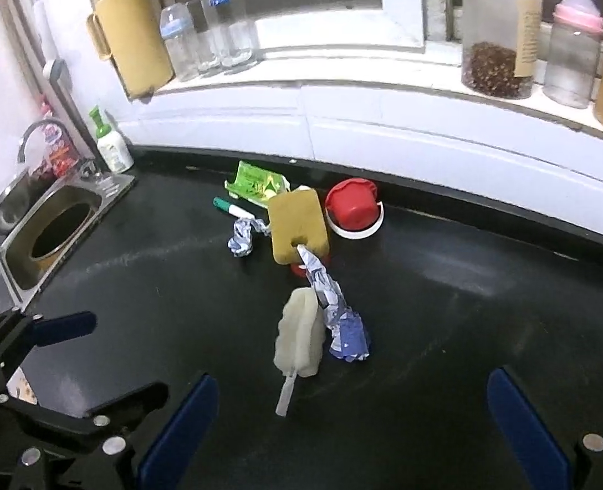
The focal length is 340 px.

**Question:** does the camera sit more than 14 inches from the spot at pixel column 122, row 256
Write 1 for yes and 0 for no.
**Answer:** 1

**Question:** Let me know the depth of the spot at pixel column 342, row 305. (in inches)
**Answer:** 13.0

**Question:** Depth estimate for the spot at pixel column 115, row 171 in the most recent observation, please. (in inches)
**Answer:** 29.7

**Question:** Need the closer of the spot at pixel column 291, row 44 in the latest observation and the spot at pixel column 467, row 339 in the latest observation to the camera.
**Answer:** spot at pixel column 467, row 339 in the latest observation

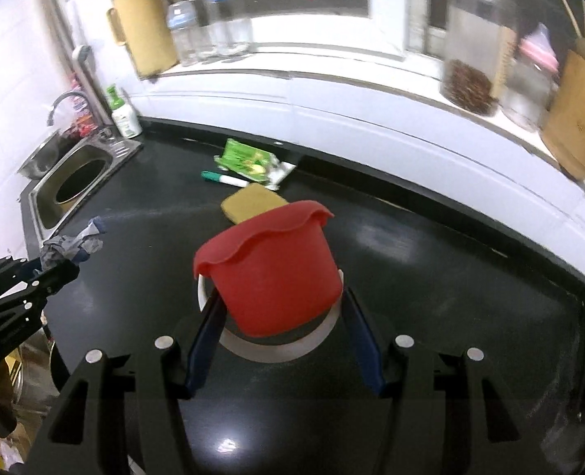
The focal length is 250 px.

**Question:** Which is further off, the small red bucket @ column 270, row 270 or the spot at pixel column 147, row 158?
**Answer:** spot at pixel column 147, row 158

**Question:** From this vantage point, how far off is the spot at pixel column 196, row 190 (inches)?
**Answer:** 16.5

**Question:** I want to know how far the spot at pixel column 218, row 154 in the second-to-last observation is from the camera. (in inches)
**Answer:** 23.2

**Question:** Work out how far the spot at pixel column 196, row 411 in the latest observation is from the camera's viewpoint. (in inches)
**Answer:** 8.7

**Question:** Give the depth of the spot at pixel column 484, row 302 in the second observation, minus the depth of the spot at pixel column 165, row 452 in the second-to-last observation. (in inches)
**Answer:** 7.4

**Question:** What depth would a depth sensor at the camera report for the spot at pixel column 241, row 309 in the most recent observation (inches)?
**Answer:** 3.8

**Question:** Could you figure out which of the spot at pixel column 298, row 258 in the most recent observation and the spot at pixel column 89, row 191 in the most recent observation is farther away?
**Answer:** spot at pixel column 89, row 191 in the most recent observation

